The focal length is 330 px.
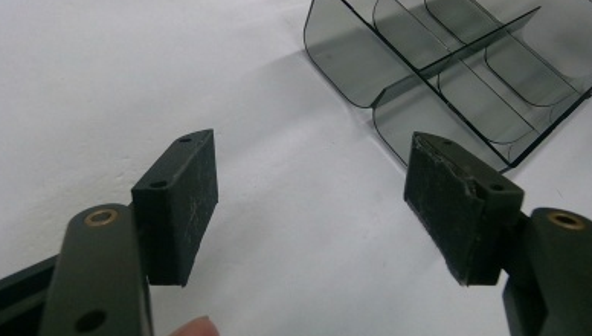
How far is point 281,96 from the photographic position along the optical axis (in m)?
0.18

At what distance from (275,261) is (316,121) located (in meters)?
0.08

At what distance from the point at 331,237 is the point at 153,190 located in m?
0.09

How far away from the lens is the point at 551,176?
200 millimetres

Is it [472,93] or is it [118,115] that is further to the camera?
[472,93]

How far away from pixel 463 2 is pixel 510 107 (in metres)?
0.11

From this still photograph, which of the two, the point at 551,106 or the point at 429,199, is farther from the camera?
the point at 551,106

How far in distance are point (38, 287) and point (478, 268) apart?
0.308ft

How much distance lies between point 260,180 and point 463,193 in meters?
0.09

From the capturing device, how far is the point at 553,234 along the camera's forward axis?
0.217 feet

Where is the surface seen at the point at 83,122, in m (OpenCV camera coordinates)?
(-0.093, -0.020, 0.142)

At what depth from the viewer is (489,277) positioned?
80 mm

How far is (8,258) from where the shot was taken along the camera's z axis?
0.11 metres

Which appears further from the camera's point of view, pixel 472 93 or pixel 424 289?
pixel 472 93

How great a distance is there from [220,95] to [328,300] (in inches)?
4.27

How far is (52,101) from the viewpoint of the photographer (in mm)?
143

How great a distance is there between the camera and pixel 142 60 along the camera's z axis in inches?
6.51

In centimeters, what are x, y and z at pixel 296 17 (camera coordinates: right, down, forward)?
(0.0, -9.6, 21.0)

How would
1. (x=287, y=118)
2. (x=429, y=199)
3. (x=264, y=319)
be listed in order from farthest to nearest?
(x=287, y=118) → (x=264, y=319) → (x=429, y=199)

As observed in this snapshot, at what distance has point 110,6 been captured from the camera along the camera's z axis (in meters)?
0.18

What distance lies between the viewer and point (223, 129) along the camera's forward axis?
158mm

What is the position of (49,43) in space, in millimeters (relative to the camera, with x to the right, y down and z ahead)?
(-120, -60, 157)

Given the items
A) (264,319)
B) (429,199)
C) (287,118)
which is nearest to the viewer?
(429,199)
